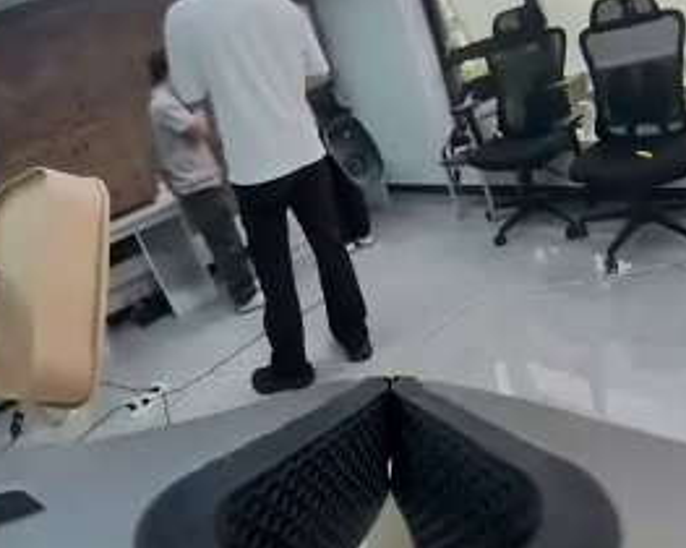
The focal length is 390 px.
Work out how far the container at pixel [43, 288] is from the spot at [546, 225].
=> 215.1cm
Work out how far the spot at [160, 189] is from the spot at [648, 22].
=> 314.0cm
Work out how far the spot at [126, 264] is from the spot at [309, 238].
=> 186.9cm
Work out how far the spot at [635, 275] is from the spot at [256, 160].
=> 146.6cm
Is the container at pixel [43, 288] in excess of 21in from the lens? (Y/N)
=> N
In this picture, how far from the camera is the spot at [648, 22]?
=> 113.3cm
